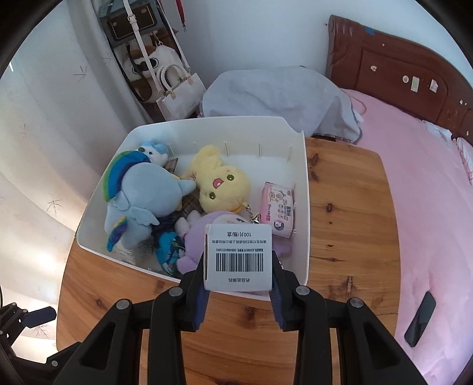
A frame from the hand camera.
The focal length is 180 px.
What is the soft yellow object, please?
A plush toy.
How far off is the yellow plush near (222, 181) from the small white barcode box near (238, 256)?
~15.8cm
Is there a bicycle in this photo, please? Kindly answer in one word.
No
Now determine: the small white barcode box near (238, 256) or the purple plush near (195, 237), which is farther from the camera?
The purple plush is further away.
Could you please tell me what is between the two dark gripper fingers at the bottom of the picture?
It is a small white board printed with a black grid-like pattern.
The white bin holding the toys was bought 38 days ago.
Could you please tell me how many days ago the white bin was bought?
The white bin was bought 38 days ago.
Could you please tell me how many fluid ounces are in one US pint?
There are 16 US fluid ounces in one US pint.
